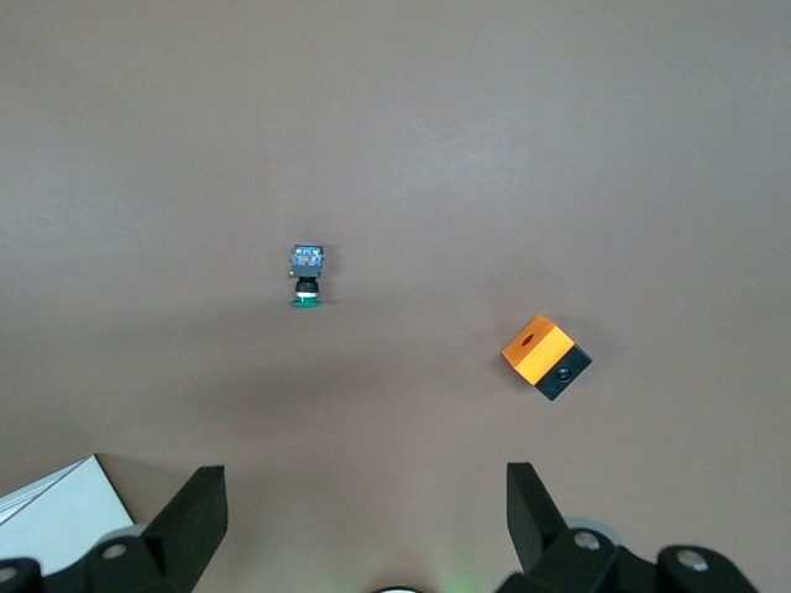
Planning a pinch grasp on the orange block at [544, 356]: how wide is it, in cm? 9.1 cm
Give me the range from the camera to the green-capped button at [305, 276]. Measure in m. 0.607 m
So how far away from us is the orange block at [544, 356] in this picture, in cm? 57.2 cm
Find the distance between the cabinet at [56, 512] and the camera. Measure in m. 0.575 m
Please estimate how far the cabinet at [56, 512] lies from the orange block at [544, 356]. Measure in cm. 62.0 cm
